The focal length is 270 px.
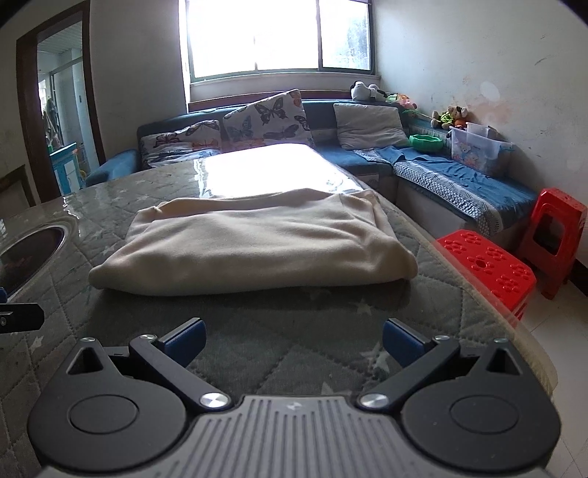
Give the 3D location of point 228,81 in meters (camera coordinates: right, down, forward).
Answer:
(-0.666, -1.720, 2.228)

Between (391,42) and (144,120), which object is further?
(391,42)

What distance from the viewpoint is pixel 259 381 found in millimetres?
148

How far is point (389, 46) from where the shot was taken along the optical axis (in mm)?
2110

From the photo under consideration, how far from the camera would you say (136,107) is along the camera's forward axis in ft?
5.40

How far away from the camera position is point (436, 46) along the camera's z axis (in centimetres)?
155.3

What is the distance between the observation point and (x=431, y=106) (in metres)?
1.93

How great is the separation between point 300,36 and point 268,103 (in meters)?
1.31

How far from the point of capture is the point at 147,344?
0.261ft

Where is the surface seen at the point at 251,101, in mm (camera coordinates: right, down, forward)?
(-400, -1397, 2151)

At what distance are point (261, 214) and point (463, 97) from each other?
2200mm

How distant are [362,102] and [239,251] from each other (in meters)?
2.31

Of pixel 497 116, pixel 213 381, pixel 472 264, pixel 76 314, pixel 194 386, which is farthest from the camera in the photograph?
pixel 497 116

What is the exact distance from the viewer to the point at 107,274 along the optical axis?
0.654 ft

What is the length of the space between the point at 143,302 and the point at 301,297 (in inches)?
5.32

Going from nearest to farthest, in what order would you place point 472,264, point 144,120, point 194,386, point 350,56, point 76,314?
point 194,386
point 76,314
point 472,264
point 144,120
point 350,56

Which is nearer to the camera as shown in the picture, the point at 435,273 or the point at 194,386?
the point at 194,386

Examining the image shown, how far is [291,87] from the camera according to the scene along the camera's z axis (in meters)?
2.41

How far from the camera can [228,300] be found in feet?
0.68

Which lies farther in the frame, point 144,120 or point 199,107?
point 199,107

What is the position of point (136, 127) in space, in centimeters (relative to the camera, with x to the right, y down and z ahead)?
(-127.3, -103.3, 173.3)

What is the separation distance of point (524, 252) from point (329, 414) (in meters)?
1.63

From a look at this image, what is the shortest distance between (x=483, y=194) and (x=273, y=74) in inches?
88.49
